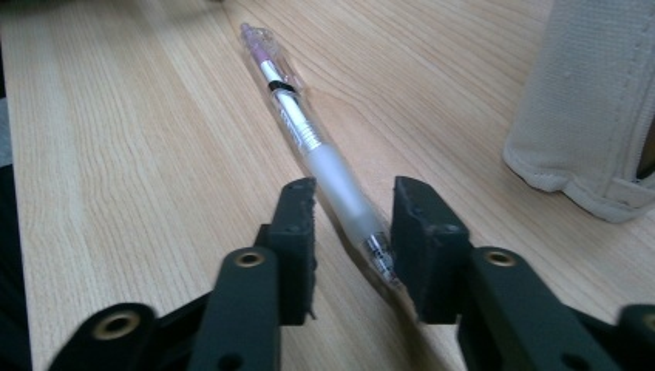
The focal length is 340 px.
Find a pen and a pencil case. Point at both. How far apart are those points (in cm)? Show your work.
Pen: pixel (360, 221), depth ~ 9.4 cm
Pencil case: pixel (578, 150), depth ~ 9.5 cm
Difference across the image ~ 6.5 cm
Depth difference = 9.5 - 9.4 = 0.1 cm
Distance = sqrt(difference across the image**2 + depth difference**2) = sqrt(6.5**2 + 0.1**2) = 6.5 cm
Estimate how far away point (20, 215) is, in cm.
13.0
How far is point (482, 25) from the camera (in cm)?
16.6
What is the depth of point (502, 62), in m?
0.151
